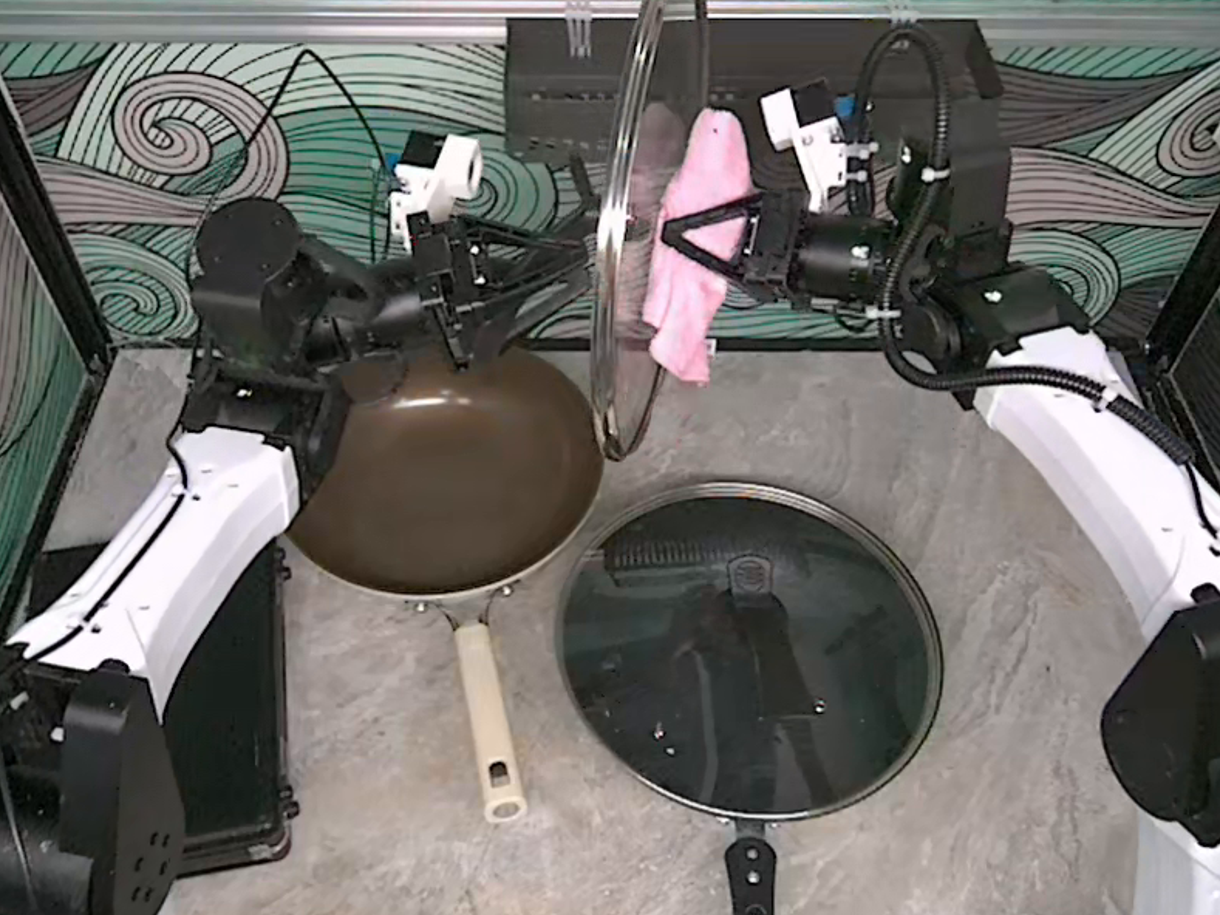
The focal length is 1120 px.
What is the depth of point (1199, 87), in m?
1.044
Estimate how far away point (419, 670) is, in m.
0.988
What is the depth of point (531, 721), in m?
0.952
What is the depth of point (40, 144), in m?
1.081
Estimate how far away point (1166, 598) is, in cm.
53.3
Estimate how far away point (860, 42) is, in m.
0.967
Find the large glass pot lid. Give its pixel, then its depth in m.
(730, 646), 0.883 m
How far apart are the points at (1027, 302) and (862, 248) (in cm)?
11.3
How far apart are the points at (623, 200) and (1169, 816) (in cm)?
39.9
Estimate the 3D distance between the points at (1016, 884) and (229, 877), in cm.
60.4
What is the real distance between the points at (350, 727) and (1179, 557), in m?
0.663
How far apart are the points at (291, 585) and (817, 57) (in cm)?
66.3
